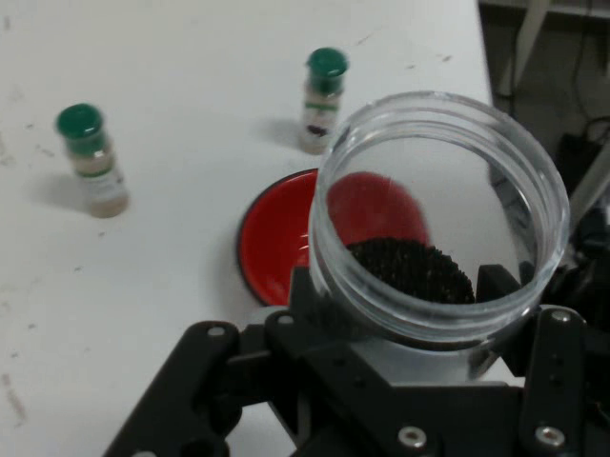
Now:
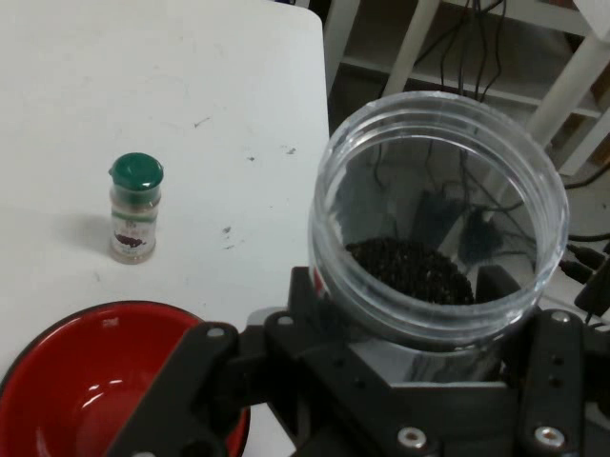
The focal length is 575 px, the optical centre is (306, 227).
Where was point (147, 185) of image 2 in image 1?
[334, 72]
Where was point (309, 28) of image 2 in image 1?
out of view
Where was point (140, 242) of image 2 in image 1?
[326, 131]
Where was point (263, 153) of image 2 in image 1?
[421, 62]
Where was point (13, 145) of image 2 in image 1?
[214, 68]
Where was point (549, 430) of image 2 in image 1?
on the gripper
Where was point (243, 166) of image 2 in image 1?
[403, 73]
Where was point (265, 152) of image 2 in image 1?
[422, 61]
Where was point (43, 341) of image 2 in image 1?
[267, 194]
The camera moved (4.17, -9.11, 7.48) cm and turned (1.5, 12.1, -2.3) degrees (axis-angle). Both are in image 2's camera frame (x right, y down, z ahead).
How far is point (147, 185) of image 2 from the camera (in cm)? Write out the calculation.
Same point in image 1: (334, 72)
Lens distortion: small
Without the rotation = (334, 72) rotated by (-1.5, -12.1, 2.3) degrees = (218, 85)
Parallax in y = 85 - 185 = -100 px
Pixels from centre = 85 - 227 = -142 px
Depth = (focal length * move down - pixels from centre * move ahead) / parallax = (575 * (-9.11) - (-142) * 7.48) / (-100) = (-5238.25 - (-1062.16)) / (-100) = -4176.09 / (-100) = 41.8 cm
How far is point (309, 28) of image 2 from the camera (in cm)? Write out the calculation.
Same point in image 1: out of view, so can't triangulate
Depth: about 76.6 cm
